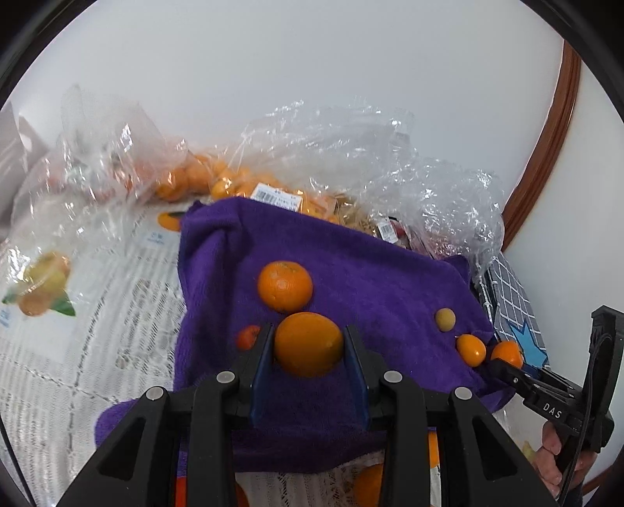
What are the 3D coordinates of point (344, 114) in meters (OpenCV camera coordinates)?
(0.048, -0.207, 0.267)

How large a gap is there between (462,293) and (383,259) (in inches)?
5.45

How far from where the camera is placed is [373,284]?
258 millimetres

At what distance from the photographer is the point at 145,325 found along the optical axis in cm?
13.0

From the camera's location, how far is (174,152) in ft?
0.72

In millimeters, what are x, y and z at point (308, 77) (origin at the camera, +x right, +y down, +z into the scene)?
(0, -279, 265)

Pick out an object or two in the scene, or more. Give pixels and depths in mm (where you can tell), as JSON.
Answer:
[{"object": "purple towel", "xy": [351, 269], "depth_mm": 263}, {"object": "small red fruit", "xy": [246, 337], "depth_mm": 135}, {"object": "smooth orange", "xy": [307, 345], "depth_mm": 107}, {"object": "mandarin", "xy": [285, 287], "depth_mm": 167}, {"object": "lace tablecloth", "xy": [46, 390]}]

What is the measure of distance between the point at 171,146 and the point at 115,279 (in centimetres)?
16.2

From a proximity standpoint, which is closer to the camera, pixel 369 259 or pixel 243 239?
pixel 243 239

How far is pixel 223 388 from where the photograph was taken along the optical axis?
70 mm

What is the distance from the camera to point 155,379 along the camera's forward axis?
109 millimetres

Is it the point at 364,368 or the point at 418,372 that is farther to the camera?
the point at 418,372

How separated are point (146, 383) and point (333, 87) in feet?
1.32

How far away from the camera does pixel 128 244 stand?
168 mm

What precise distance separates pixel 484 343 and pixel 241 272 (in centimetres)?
29.1

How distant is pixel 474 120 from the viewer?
33.5cm

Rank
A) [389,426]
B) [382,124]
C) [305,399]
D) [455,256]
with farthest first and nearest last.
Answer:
1. [455,256]
2. [382,124]
3. [305,399]
4. [389,426]

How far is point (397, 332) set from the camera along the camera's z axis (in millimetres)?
213
